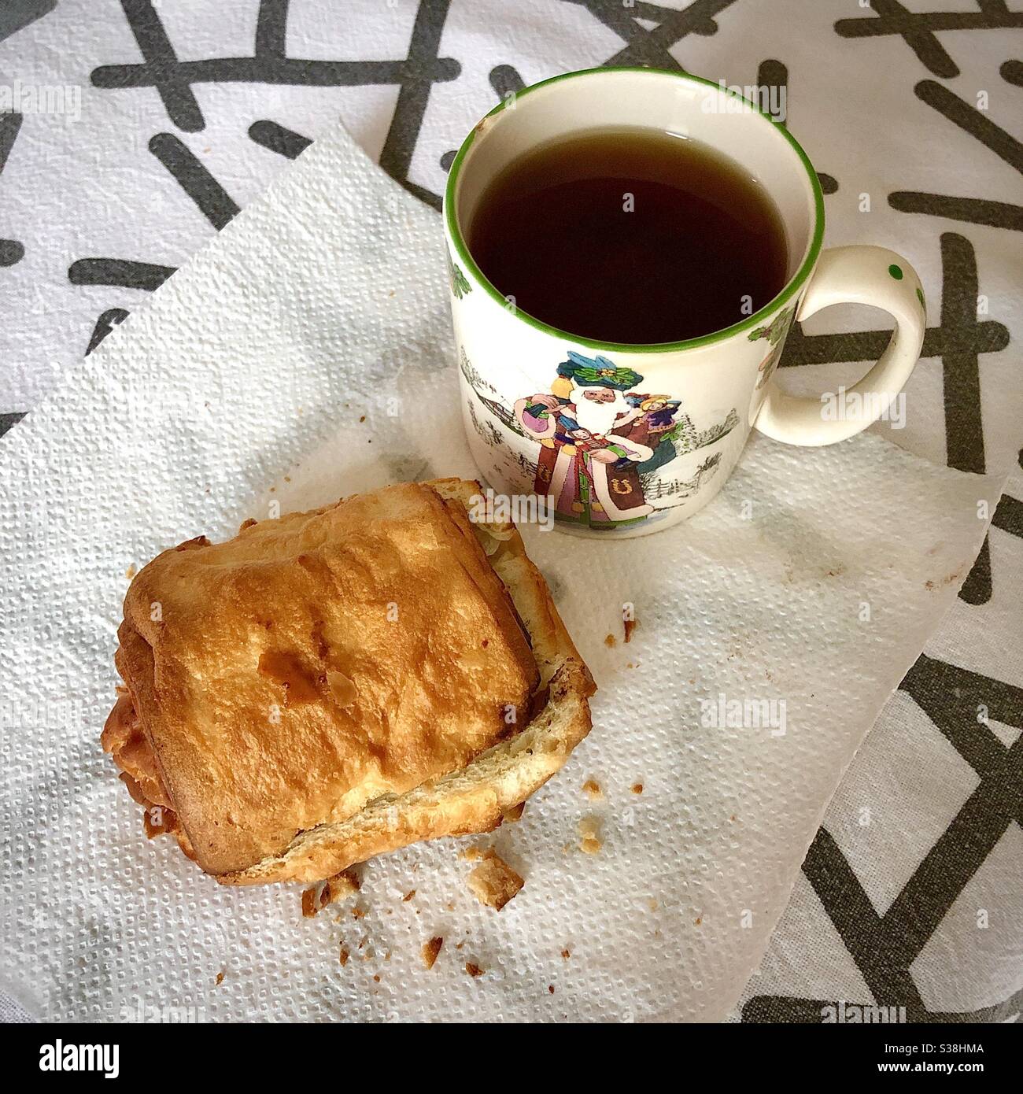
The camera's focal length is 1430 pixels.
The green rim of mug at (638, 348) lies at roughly 0.30 meters from the camera.
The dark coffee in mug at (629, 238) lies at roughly 0.33 meters from the camera.
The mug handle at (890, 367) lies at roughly 0.34 meters from the camera.
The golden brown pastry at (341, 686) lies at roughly 0.31 meters from the camera.
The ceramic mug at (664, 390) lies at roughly 0.31 meters from the camera.
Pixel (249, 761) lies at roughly 0.31 meters from the camera.
